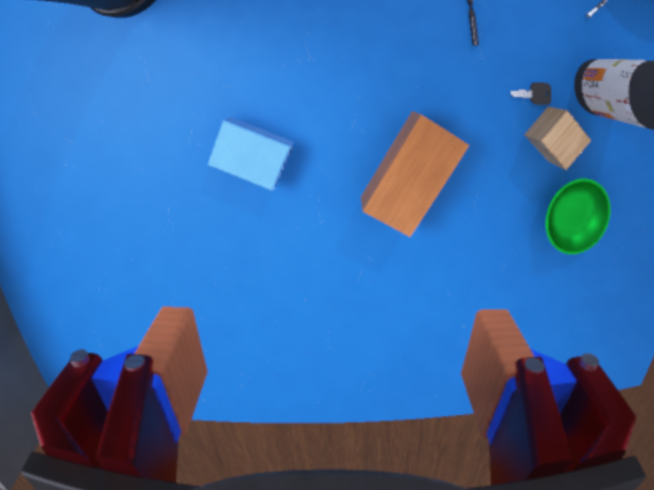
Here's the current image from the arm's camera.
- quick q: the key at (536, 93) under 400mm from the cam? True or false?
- True
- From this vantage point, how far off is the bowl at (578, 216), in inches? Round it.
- Somewhere near 14in.
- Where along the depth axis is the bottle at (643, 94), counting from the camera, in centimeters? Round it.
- Looks like 22cm.
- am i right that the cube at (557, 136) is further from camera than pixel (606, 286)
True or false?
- False
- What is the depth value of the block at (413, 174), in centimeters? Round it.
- I'd say 32cm.
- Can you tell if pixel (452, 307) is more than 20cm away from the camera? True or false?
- True
